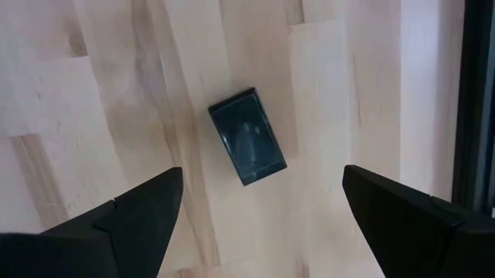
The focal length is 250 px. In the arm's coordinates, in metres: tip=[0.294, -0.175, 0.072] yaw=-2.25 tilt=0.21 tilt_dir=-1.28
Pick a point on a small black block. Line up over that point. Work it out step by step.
Small black block: pixel (247, 137)
Spot straight below the gripper: (250, 148)
Error right in the picture ≈ -0.002 m
Error up in the picture ≈ 0.007 m
Picture right, in the arm's axes = (cos(yaw), sin(yaw)) = (cos(-2.25), sin(-2.25)) = (-0.628, -0.778)
Picture up, in the arm's axes = (-sin(yaw), cos(yaw)) = (0.778, -0.628)
Move = error right · picture right + error up · picture up = -0.002 · (-0.628, -0.778) + 0.007 · (0.778, -0.628) = (0.007, -0.003) m
Target = tip + move = (0.294, -0.175) + (0.007, -0.003) = (0.301, -0.178) m
Length of the move = √(0.007² + (-0.003)²) = 0.008 m
Lined up before moving (within 0.02 m)? 0.008 < 0.02, so yes
